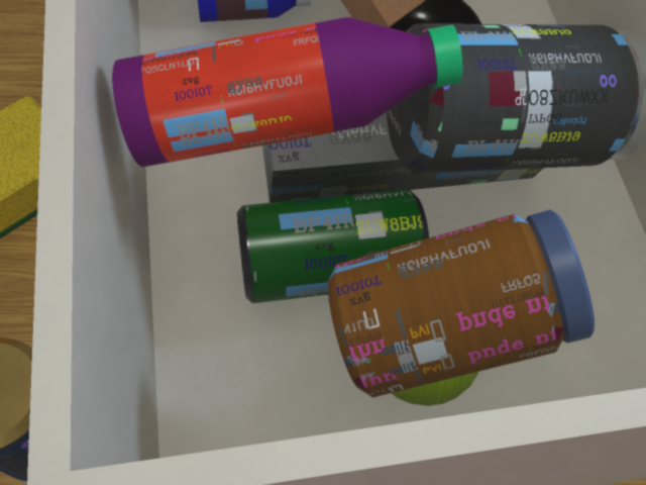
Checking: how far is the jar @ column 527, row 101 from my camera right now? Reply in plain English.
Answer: Roughly 0.385 metres from the viewpoint.
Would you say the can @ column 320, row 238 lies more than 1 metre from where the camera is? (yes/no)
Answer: No
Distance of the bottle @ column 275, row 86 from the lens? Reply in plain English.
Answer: It's 0.332 metres away.
